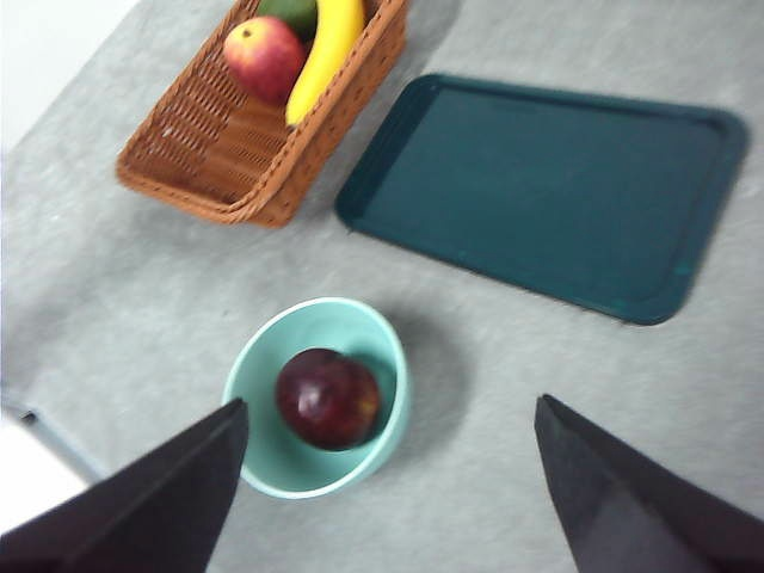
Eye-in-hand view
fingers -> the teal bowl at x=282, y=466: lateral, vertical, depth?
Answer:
Left by 67mm / down by 148mm / forward by 160mm
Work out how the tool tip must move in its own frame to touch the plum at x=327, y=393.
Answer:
Left by 37mm / down by 96mm / forward by 159mm
